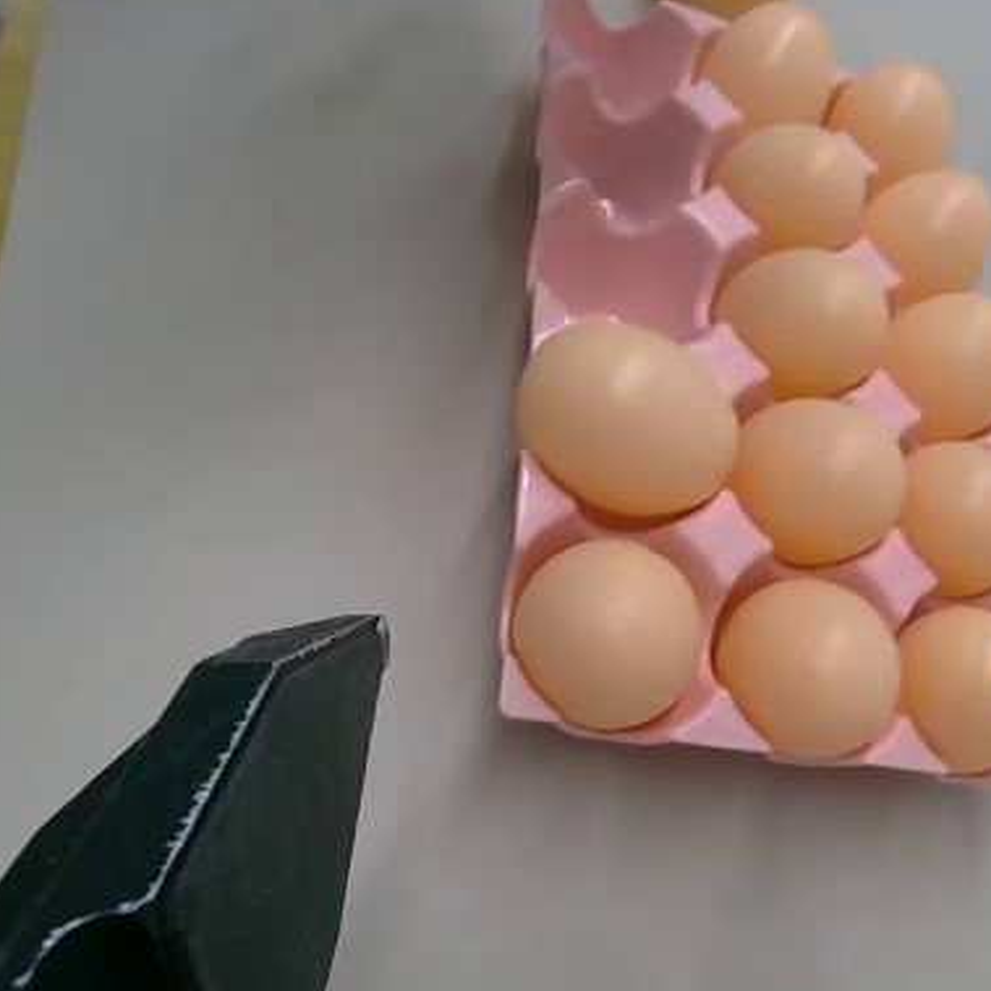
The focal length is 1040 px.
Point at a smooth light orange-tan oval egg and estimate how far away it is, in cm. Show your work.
Location: (801, 307)
Endpoints: (765, 257), (862, 381)
Size in the image = √((862 − 765)² + (381 − 257)²) = 157 px
Actual size ≈ 4.0 cm
Depth = focal length × actual size / size in the image = 1040 × 4.0 / 157 = 26.5 cm
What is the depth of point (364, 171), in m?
0.27
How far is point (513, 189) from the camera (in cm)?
29.3
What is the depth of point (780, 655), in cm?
21.5
